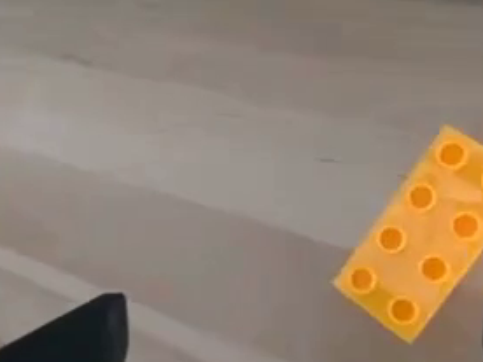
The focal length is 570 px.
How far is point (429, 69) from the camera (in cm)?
20.1
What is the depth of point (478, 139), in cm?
19.3
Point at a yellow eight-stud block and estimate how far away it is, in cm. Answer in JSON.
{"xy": [436, 233], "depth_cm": 17.9}
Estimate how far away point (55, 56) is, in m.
0.270
